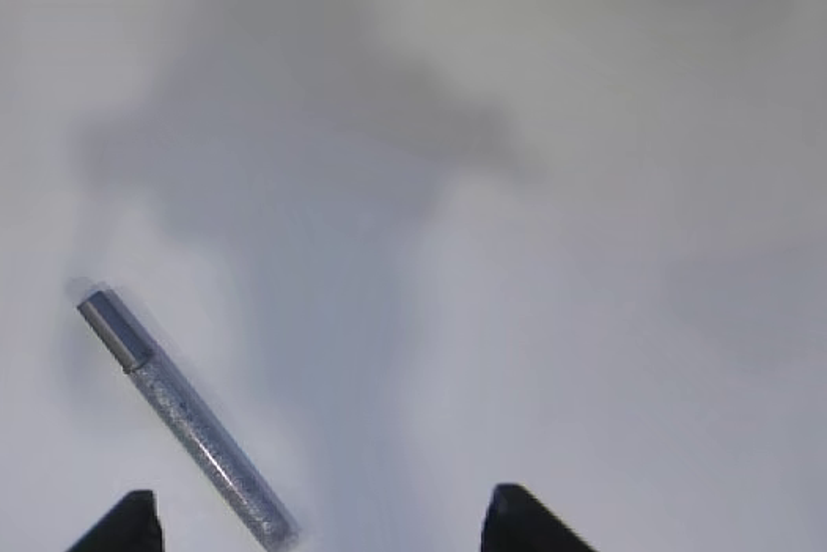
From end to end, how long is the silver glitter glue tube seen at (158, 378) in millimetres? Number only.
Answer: 129
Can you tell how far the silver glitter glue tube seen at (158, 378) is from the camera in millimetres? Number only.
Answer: 301
